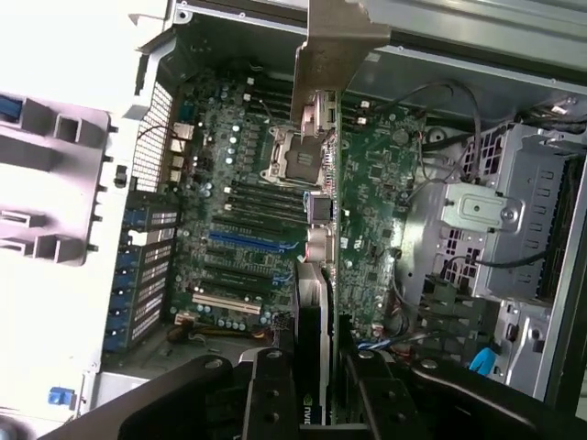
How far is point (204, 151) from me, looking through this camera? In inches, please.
~17.8 in
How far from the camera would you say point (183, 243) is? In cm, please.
~45.8 cm
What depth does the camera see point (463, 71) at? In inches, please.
~12.6 in
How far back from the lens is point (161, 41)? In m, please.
~0.314 m
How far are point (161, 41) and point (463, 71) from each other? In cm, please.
~26.8 cm
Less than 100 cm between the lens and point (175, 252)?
yes
